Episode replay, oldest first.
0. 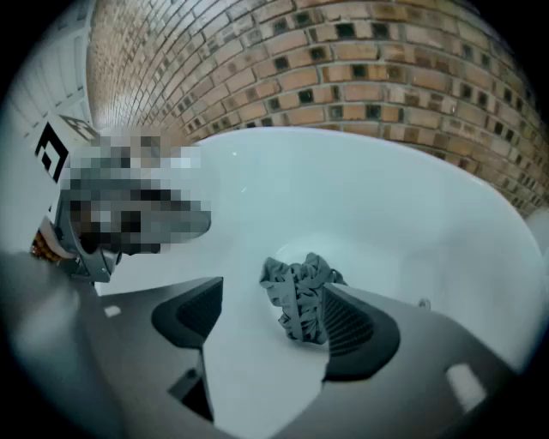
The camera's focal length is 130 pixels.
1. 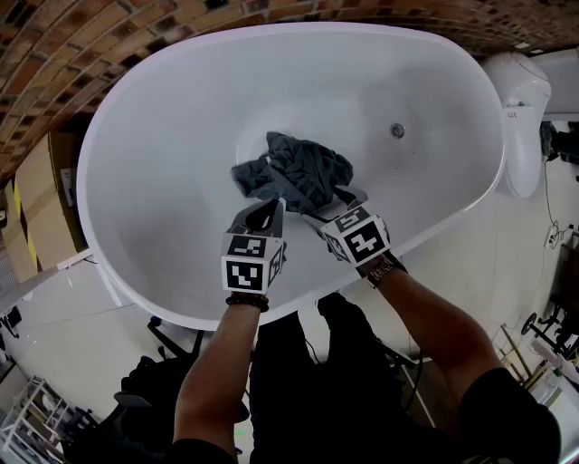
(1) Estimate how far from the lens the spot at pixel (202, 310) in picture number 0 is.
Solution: 0.058 m
